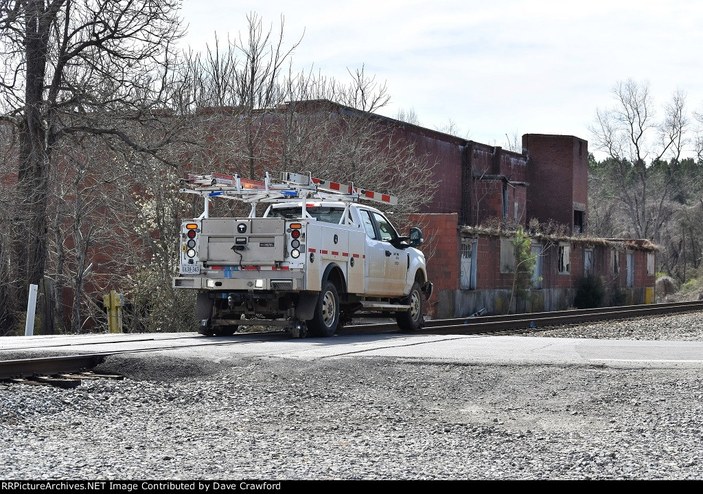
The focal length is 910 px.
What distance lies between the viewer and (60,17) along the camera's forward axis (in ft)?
75.2

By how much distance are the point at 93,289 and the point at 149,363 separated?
22082 mm

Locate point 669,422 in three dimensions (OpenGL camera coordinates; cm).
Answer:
(258, -143, -744)

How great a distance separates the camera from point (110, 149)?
23.8 metres

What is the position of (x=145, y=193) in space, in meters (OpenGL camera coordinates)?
(-5.41, 1.40, -24.08)

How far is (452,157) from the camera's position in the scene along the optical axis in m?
44.5

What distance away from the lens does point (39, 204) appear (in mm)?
23234

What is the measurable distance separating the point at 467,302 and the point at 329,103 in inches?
378

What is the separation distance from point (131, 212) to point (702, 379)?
17.7 m

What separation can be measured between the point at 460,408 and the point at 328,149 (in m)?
17.8

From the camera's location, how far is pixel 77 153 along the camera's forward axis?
26.3m

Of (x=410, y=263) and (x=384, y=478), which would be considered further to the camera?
(x=410, y=263)

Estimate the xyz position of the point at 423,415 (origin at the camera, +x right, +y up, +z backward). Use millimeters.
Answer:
(621, -1460, -7922)

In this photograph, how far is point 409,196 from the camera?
26.7m

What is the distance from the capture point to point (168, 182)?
73.2 feet

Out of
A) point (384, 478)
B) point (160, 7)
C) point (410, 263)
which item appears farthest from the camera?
point (160, 7)

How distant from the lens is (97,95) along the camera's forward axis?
2277 centimetres

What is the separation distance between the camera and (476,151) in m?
46.8

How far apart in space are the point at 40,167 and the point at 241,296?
37.1ft

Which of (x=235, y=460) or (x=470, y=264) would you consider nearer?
(x=235, y=460)

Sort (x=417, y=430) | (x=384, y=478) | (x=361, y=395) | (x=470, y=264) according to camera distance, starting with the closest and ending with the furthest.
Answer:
(x=384, y=478)
(x=417, y=430)
(x=361, y=395)
(x=470, y=264)

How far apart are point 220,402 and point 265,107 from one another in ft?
56.0

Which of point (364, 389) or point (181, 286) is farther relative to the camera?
point (181, 286)
